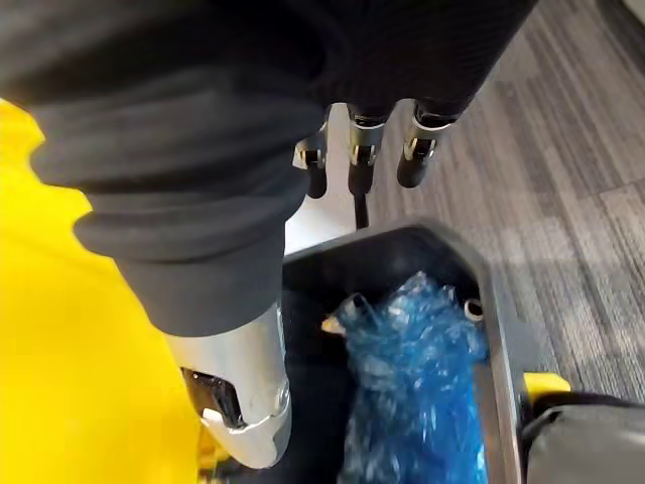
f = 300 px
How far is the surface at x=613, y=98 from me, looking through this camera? Close to 55.4 cm.
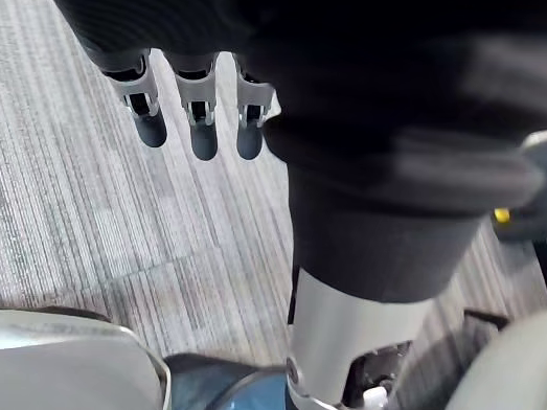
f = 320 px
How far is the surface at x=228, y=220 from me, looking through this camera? Close to 61.1 cm.
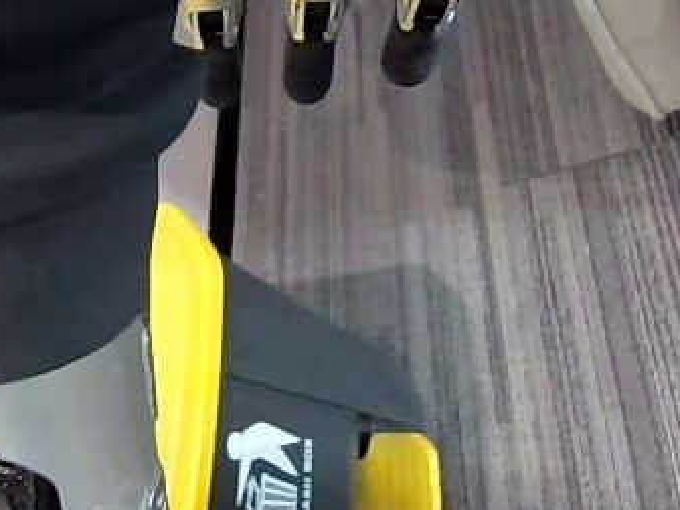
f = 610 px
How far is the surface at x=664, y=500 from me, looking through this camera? Close to 59.6 cm.
